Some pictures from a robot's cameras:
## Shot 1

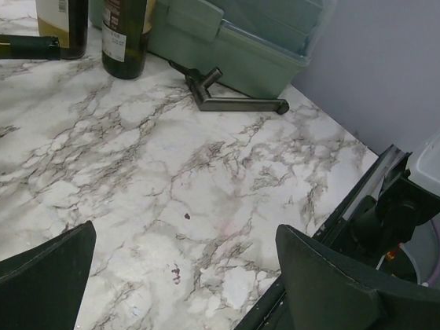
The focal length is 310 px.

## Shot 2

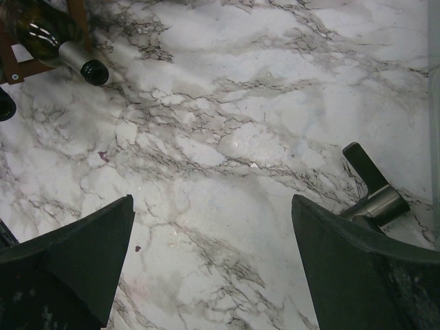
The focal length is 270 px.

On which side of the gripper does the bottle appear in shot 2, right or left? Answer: Left
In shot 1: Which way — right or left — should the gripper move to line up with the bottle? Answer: Left
